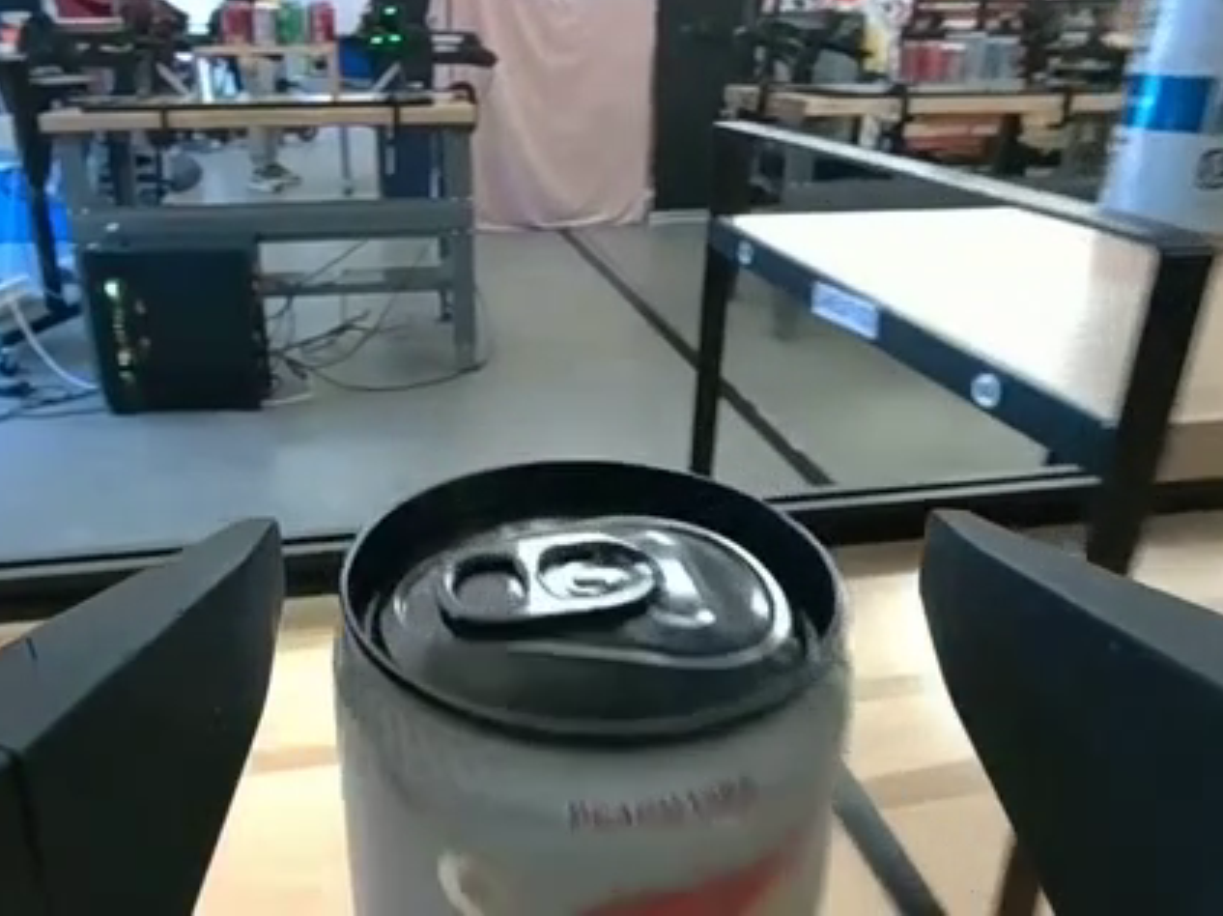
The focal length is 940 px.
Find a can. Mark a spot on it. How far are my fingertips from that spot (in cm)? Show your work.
Where the fingertips would meet: pixel (600, 564), depth ≈ 11.0 cm
Can: pixel (592, 714), depth ≈ 9.1 cm
Forward = object depth - fingertip depth = 9.1 - 11.0 = -1.9 cm
Right of the fingertips ≈ -0.2 cm
Down from the fingertips ≈ 1.1 cm
Straight-line distance = √(forward² + right² + down²) = √((-1.9)² + (-0.2)² + 1.1²) = 2.2 cm
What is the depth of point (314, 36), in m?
3.020
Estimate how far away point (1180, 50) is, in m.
0.278
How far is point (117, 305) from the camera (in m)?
2.759
